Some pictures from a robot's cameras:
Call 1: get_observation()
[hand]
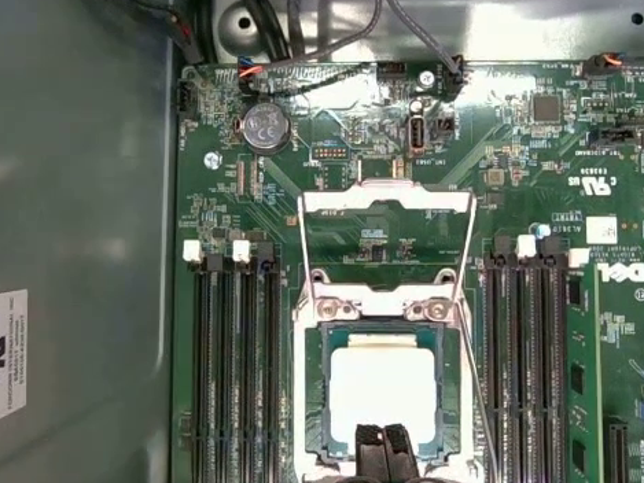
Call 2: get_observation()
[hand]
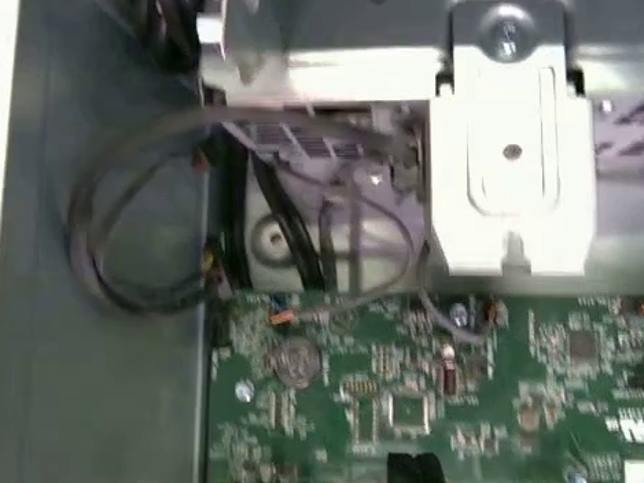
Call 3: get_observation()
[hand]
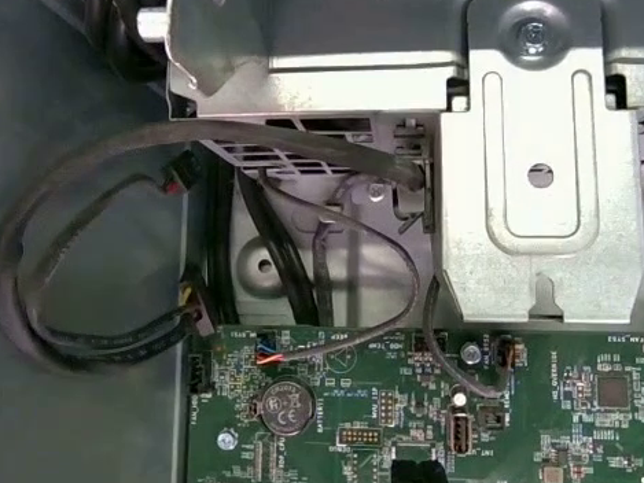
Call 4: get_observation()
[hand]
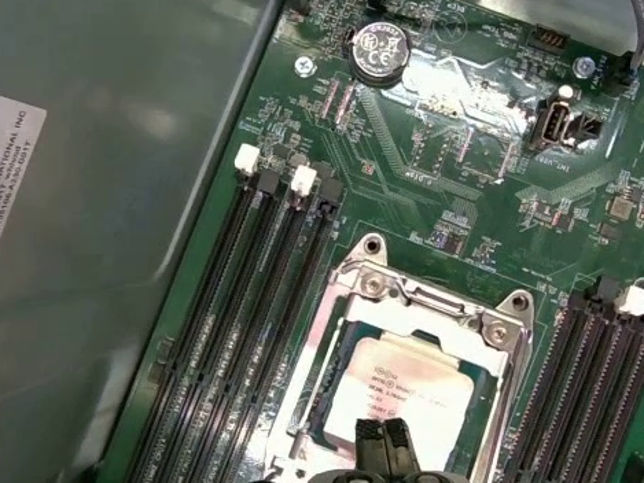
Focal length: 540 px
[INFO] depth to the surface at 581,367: 184 millimetres
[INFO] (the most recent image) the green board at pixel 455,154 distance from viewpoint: 192 millimetres
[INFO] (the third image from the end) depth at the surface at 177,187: 217 millimetres
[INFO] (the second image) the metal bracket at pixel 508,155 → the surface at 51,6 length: 130 millimetres
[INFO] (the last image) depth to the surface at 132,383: 204 millimetres
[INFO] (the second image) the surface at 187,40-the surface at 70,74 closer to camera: The surface at 70,74
